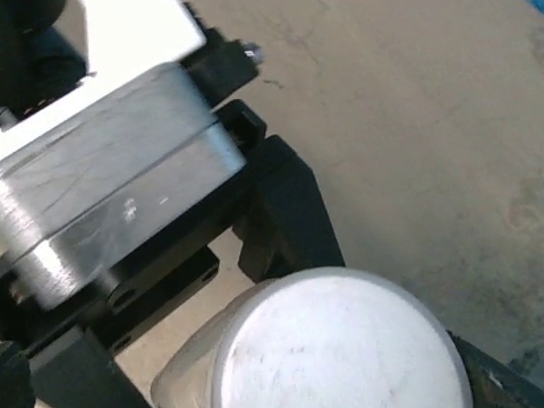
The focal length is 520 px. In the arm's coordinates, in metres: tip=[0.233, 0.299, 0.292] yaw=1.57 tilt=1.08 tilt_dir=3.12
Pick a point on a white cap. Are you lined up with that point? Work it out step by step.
White cap: at (342, 404)
Spot straight below the gripper: (231, 367)
Offset right in the picture ≈ 0.016 m
Offset up in the picture ≈ -0.011 m
Picture right, in the arm's axes = (cos(yaw), sin(yaw)) = (cos(1.57), sin(1.57)) = (0.001, 1.000)
Picture up, in the arm's axes = (-sin(yaw), cos(yaw)) = (-1.000, 0.001)
Move = offset right × picture right + offset up × picture up = 0.016 × (0.001, 1.000) + (-0.011) × (-1.000, 0.001) = (0.011, 0.016) m
Goal = tip + move = (0.233, 0.299) + (0.011, 0.016) = (0.244, 0.315) m
Length of the move = √(0.011² + 0.016²) = 0.019 m
Lined up (within 0.02 m)? 0.019 < 0.02, so yes
